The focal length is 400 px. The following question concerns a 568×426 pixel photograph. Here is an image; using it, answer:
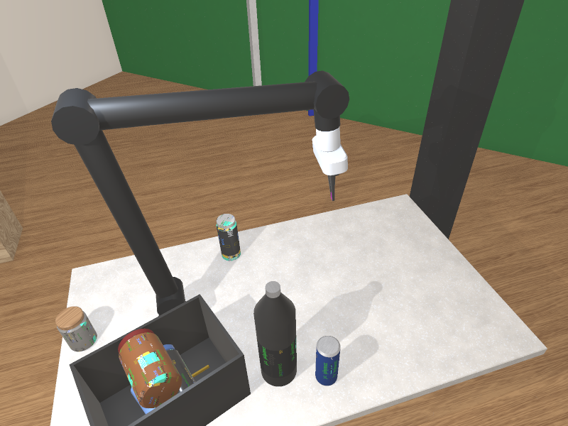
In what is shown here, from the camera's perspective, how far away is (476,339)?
1034 millimetres

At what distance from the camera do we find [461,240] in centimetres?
220.5

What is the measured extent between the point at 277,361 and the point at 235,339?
208 millimetres

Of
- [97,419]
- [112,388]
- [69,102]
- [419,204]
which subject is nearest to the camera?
[69,102]

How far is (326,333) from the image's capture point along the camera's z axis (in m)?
1.062

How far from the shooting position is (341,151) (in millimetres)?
880

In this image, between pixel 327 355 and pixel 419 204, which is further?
pixel 419 204

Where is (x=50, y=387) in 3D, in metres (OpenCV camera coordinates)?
(-0.947, 0.706, 1.629)

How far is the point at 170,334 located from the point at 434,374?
25.14 inches

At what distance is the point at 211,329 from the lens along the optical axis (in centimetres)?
98.1

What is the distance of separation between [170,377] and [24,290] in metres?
1.657

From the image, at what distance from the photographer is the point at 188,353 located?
102.5 cm

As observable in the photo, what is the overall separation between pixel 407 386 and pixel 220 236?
643 mm

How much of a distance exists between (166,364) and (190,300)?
17.8cm

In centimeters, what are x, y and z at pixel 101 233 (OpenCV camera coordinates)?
(-105.8, 12.2, 233.7)

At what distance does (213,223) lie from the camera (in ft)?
7.806

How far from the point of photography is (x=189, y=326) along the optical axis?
0.988 m

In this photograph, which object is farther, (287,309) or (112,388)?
(112,388)

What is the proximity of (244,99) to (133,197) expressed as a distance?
0.305 meters

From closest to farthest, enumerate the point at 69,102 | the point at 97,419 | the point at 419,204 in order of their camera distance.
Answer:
the point at 69,102 → the point at 97,419 → the point at 419,204

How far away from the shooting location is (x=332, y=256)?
127.6 cm

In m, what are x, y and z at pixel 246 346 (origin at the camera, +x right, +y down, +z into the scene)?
(-0.098, 0.344, 1.041)
